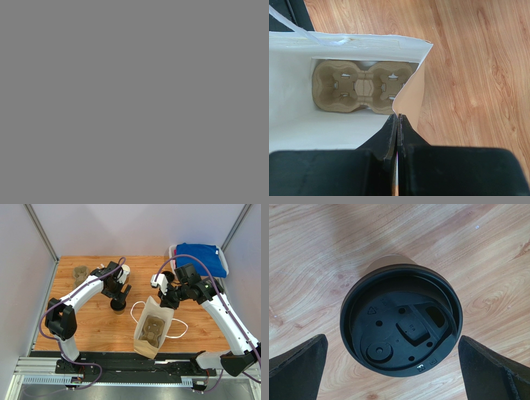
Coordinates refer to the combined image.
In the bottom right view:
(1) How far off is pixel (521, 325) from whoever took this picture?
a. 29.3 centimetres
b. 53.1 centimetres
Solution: a.
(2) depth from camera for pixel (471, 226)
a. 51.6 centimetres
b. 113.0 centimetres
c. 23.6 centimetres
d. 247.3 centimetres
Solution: c.
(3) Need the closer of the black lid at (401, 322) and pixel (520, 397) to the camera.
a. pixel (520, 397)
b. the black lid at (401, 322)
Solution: a.
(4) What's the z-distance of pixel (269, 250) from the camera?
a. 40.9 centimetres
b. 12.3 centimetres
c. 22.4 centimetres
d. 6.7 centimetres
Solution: c.
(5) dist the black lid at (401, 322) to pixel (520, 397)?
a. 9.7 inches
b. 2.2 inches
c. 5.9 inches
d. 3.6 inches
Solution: d.
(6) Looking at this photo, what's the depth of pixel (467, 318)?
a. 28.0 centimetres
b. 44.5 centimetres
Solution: a.
